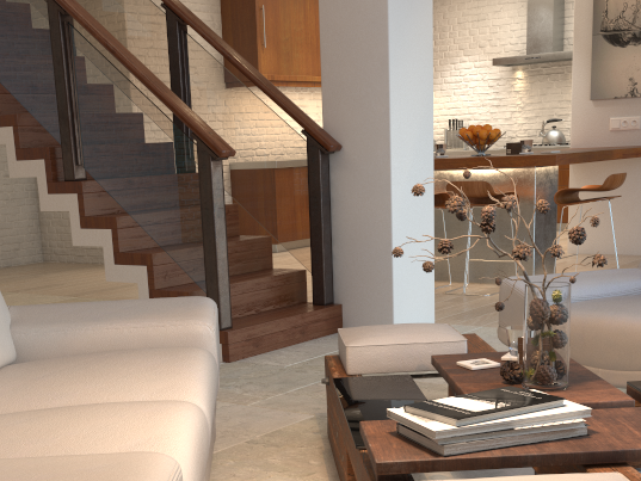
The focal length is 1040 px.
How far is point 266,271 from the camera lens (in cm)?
617

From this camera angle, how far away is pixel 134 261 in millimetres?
5602

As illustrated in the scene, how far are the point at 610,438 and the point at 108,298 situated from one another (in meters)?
6.08

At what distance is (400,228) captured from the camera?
5.87 meters

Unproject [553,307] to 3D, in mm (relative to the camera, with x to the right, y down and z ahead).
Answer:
(596, 174, 2713)

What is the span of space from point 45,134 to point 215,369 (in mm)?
3288

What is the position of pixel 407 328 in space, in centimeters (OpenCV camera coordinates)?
(30, 30, 359)

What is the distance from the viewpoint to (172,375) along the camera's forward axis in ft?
9.66

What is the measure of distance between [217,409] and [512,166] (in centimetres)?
359

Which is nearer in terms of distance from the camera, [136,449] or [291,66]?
[136,449]

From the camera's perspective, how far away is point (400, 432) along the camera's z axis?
2.38 meters

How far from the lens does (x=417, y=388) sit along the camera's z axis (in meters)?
3.15

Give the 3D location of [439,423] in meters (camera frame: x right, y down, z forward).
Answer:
(0.26, 0.40, 2.25)

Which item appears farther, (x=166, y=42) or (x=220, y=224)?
(x=166, y=42)

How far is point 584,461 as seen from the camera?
220cm

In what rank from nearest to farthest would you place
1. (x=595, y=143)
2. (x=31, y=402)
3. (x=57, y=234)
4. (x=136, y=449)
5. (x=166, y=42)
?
(x=136, y=449) < (x=31, y=402) < (x=166, y=42) < (x=595, y=143) < (x=57, y=234)

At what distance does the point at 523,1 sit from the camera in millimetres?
12744

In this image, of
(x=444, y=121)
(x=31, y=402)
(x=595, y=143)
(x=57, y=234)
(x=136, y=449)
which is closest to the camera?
(x=136, y=449)

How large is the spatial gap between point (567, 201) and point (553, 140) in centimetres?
466

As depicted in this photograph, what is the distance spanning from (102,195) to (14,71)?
0.88 meters

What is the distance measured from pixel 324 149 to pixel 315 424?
2269mm

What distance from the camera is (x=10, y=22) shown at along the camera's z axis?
606 centimetres

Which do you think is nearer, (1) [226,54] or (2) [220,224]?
(2) [220,224]
